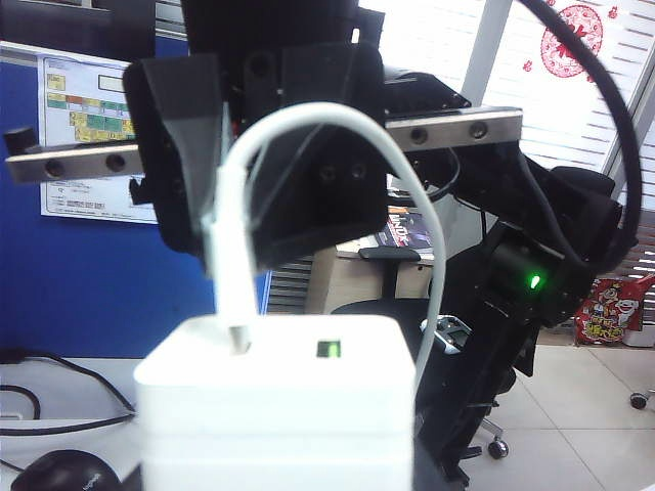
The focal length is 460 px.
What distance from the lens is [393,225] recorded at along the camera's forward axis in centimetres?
177.3

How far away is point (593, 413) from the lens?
1967 mm

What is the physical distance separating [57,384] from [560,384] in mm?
2073

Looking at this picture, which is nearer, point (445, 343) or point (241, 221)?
point (241, 221)

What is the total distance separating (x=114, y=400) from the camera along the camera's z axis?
2.208 ft

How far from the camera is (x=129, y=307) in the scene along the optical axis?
723 millimetres

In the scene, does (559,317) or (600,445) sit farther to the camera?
(600,445)

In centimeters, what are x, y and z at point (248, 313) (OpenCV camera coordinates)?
(-1.5, 1.1, 7.9)

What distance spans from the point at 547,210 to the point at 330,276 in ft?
4.39

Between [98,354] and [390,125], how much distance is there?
0.74 metres

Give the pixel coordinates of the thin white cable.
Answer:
(309,115)

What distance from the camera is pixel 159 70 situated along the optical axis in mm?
135

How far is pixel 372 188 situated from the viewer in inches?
5.94

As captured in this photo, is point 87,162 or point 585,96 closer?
point 87,162

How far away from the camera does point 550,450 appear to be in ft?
5.64

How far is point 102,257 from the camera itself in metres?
0.68

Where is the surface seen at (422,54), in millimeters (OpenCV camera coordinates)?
(331, -742, 1798)

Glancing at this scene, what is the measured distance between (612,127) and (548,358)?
44.15 inches
